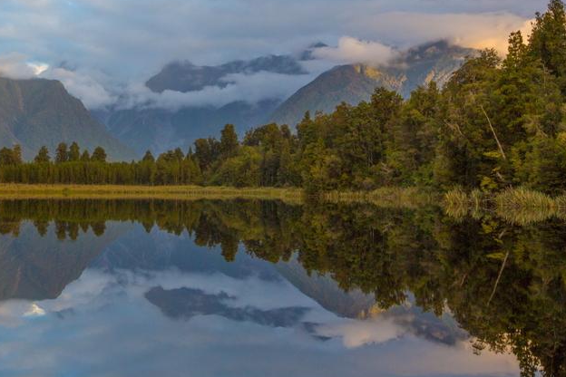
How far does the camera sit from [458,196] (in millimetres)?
64391

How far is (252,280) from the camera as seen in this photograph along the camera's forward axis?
65.3 ft

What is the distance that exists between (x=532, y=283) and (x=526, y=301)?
269cm

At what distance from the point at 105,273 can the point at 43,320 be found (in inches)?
319

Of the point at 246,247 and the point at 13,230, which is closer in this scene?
the point at 246,247

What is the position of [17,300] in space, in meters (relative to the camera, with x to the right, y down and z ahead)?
(-6.27, 2.65, 15.61)

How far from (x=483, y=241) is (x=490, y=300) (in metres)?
14.1

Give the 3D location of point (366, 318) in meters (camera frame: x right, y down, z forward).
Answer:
(1.73, 2.69, 13.83)

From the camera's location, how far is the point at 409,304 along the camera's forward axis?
50.6 feet

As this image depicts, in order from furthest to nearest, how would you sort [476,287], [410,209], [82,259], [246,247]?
1. [410,209]
2. [246,247]
3. [82,259]
4. [476,287]

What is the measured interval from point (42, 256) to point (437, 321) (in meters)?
16.2

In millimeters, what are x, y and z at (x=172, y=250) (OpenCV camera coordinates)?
(-4811, 2710, 28965)

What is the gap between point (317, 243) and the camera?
31373 mm

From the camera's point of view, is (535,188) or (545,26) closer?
(535,188)

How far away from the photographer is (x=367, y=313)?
47.6ft

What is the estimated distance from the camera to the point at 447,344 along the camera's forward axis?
11.4m

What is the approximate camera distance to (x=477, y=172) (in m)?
65.5

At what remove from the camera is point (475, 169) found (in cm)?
6572

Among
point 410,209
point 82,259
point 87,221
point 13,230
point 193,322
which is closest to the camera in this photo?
point 193,322

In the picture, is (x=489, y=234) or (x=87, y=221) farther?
(x=87, y=221)

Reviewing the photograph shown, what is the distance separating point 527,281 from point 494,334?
6505 millimetres

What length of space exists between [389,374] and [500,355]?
2.19m

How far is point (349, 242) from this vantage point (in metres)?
31.2
